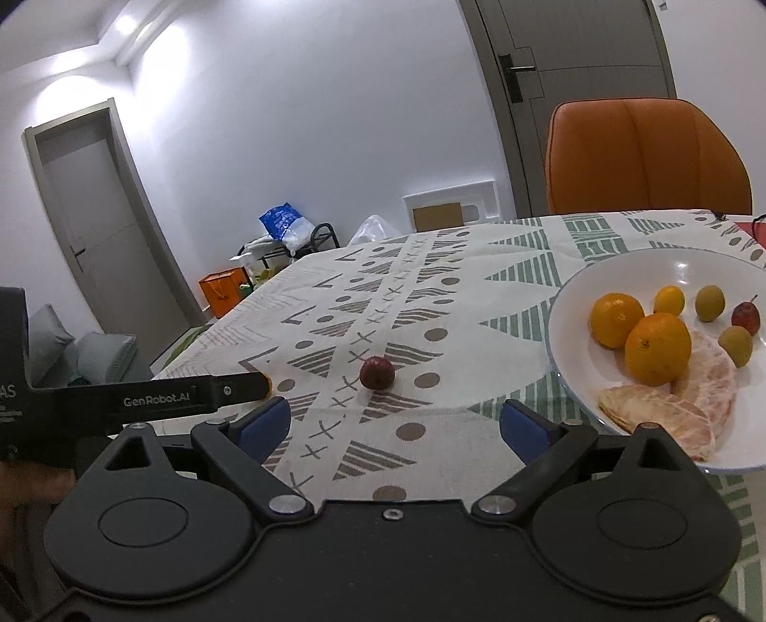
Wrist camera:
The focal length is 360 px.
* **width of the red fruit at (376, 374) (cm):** 2.5
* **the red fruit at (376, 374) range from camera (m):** 0.249
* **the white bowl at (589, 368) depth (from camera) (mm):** 187
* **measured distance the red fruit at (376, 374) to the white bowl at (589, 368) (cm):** 14.2
